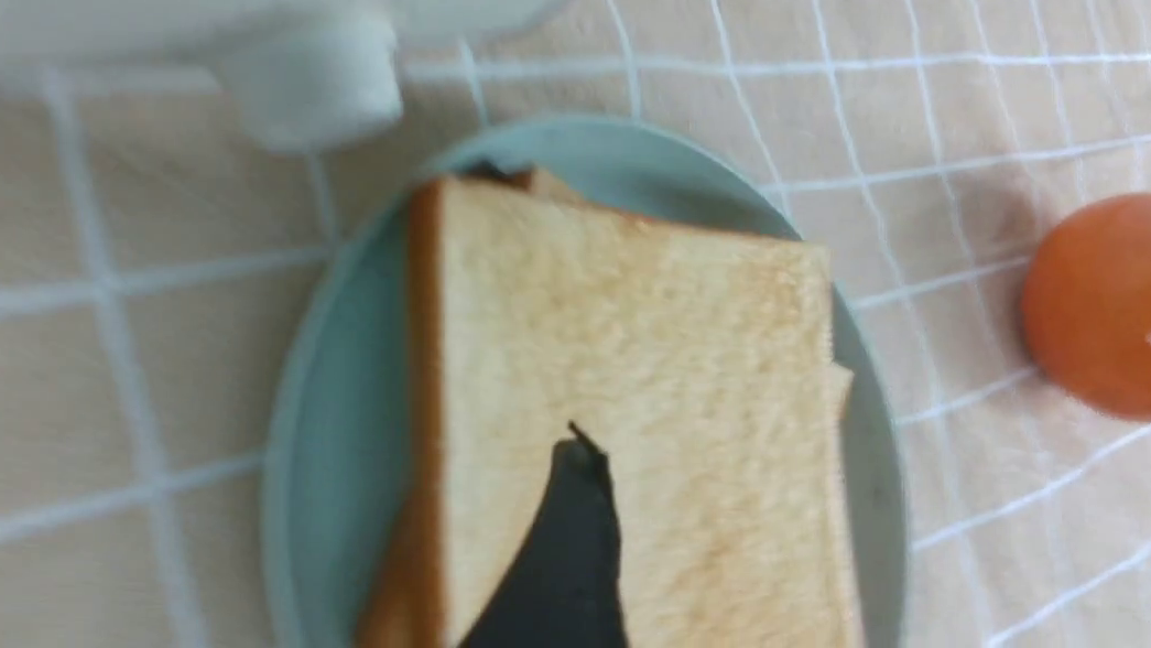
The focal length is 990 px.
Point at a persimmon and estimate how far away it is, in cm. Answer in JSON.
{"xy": [1119, 299], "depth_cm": 34.5}
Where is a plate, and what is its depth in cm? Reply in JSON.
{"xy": [336, 475], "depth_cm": 21.1}
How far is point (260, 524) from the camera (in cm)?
20.3
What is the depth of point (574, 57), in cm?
29.1
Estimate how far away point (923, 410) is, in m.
0.365
